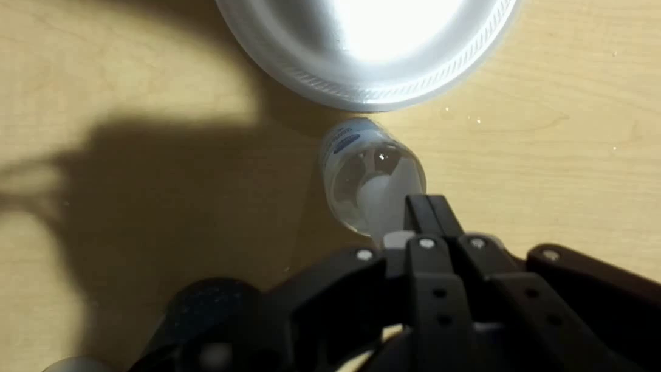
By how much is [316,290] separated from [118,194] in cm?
27.8

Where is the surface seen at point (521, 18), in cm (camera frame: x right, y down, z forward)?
(14.4, -12.6, 32.8)

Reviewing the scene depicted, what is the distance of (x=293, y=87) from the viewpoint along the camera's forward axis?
1.028 feet

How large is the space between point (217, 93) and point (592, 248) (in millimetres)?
347

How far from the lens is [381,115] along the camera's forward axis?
1.116 feet

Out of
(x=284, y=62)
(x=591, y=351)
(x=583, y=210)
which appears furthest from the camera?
(x=583, y=210)

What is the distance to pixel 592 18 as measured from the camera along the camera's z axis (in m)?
0.333

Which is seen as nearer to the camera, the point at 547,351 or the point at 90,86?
the point at 547,351

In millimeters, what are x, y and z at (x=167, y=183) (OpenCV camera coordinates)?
(-122, -2, 338)

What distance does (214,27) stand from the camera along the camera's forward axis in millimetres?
308

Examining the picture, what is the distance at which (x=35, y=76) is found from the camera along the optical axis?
0.308m

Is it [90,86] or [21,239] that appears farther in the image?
[21,239]

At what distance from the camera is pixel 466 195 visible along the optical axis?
1.204ft

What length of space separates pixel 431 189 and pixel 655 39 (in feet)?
0.696

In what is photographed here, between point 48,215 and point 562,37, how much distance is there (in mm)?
410

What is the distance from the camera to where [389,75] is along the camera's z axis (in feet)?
1.049

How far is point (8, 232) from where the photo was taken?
0.338 meters

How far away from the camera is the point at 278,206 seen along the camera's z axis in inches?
13.82

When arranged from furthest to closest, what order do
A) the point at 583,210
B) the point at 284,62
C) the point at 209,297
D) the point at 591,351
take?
the point at 583,210, the point at 209,297, the point at 284,62, the point at 591,351

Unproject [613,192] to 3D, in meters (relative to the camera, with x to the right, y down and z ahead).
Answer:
(0.245, 0.006, 0.379)

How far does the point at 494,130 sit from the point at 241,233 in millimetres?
218

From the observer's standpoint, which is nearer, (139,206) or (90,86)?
(90,86)

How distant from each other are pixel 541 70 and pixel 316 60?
0.579 ft
